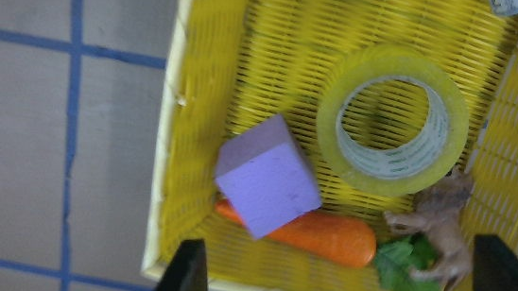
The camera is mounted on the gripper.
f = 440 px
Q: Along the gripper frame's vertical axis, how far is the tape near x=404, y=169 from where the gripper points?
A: Shift 2.3 cm down.
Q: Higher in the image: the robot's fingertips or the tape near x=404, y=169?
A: The tape near x=404, y=169 is higher in the image.
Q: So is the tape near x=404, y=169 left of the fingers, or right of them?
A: The answer is right.
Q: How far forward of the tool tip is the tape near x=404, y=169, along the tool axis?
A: Around 18.0 cm forward.
